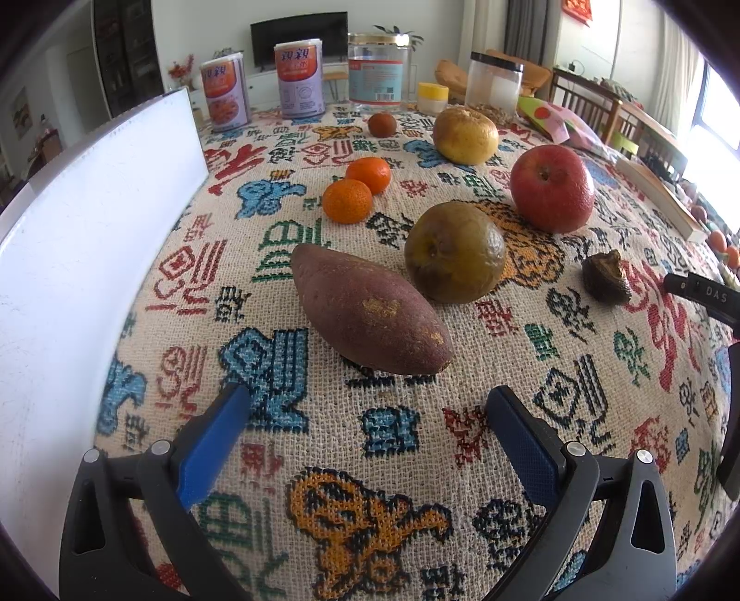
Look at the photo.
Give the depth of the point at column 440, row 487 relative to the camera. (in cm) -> 9.0
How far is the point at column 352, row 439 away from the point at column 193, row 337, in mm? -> 96
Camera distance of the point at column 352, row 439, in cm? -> 10.3
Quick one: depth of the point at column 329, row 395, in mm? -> 115
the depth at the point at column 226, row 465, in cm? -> 9.4
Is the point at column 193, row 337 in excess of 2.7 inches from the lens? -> Yes
